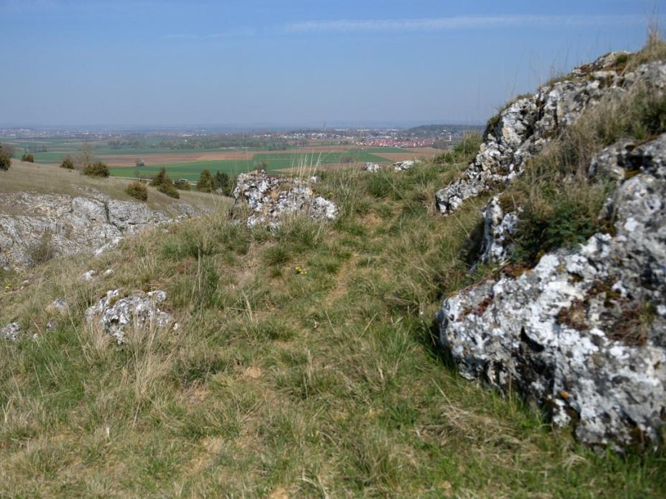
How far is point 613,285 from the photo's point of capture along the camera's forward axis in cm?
322

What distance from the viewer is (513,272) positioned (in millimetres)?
3685

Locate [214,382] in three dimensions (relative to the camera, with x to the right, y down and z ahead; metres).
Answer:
(-1.13, 1.27, 4.29)

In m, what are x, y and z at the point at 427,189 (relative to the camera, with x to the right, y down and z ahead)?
(1.50, -0.96, 7.44)

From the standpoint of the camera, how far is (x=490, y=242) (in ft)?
14.4

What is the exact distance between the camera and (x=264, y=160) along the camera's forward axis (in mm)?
9525

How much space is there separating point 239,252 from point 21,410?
358 cm

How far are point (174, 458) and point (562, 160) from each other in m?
4.31

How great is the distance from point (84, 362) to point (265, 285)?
227 centimetres

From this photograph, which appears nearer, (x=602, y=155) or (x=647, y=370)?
(x=647, y=370)

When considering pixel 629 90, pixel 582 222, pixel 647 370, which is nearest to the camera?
pixel 647 370

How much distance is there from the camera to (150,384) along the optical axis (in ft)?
13.7

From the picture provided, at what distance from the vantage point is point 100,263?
26.1ft

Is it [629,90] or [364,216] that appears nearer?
[629,90]

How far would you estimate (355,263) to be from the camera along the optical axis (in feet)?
20.6

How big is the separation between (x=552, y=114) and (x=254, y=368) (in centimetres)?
469

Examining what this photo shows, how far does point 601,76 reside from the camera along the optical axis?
5.54m

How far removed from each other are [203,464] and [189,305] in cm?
250

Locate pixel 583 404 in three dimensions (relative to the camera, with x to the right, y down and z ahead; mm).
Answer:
(1547, 963, 2951)

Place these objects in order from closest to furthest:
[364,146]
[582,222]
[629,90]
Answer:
[582,222], [629,90], [364,146]

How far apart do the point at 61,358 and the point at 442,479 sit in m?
4.36

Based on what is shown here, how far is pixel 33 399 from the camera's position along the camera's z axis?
14.4 feet

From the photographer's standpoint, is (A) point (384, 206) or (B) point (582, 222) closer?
(B) point (582, 222)
